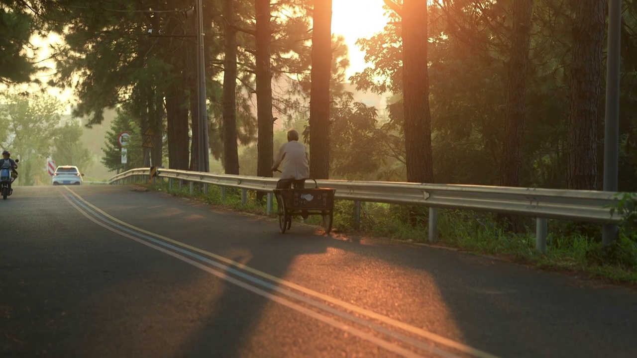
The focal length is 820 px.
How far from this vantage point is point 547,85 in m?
35.3

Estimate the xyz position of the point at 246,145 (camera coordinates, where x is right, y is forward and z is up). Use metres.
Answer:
(-4.33, 49.59, 1.99)

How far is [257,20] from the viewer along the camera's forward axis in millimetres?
25031

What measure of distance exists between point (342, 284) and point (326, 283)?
6.8 inches

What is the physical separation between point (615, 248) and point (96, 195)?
25.1 meters

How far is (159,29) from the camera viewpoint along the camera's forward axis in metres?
36.9

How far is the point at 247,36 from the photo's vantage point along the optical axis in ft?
132

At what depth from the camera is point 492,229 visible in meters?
14.0

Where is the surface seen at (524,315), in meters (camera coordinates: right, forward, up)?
(1.79, 7.16, -1.19)

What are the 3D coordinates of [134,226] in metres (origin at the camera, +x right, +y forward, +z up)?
(-3.70, 16.56, -0.96)

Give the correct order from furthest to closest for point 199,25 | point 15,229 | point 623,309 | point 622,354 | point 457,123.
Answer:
point 457,123 → point 199,25 → point 15,229 → point 623,309 → point 622,354

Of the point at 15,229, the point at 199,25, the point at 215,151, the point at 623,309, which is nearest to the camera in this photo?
the point at 623,309

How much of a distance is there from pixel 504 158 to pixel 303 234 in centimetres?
942

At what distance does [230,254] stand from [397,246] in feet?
9.09

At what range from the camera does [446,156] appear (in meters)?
41.1

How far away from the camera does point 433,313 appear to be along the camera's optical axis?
7.23m

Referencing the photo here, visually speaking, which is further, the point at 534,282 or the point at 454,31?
the point at 454,31

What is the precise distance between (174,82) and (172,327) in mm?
30860

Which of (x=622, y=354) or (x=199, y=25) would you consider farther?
(x=199, y=25)

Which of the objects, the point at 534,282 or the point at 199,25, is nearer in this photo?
the point at 534,282

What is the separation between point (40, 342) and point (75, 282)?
9.80 feet

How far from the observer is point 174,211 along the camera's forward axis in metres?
21.4

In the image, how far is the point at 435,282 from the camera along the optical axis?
29.8 feet
